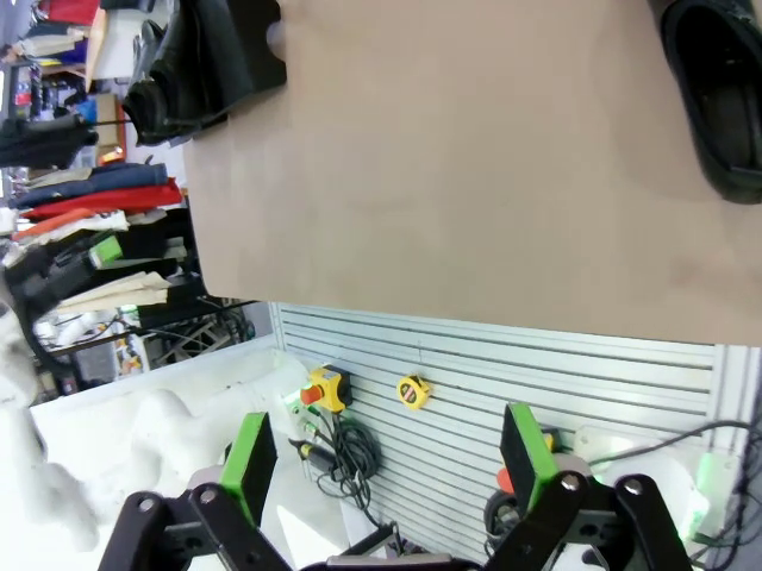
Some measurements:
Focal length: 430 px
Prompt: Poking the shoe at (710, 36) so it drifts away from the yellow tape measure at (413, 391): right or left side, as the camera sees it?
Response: left

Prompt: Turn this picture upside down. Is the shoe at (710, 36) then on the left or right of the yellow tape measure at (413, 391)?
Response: left

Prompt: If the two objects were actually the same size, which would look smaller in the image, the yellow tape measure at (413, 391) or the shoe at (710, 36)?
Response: the yellow tape measure

